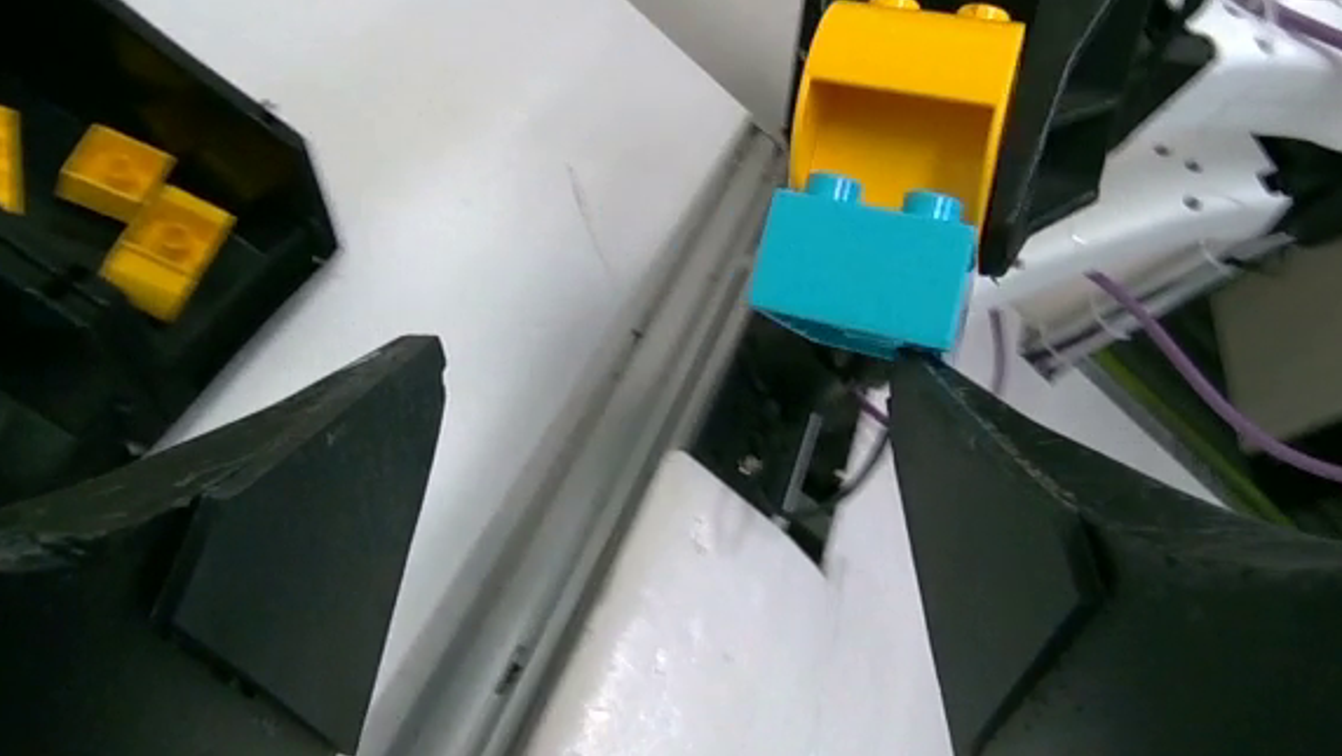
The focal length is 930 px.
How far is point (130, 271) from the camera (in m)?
0.388
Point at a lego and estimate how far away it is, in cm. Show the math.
Position in the image: (111, 177)
Edges: (98, 213), (129, 137)
Size in pixels = √((129 - 98)² + (213 - 137)²) = 82 px
Real size ≈ 3.7 cm
Depth = focal length · real size / size in pixels = 930 · 3.7 / 82 = 42.0 cm
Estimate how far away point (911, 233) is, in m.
0.138
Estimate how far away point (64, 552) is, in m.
0.064
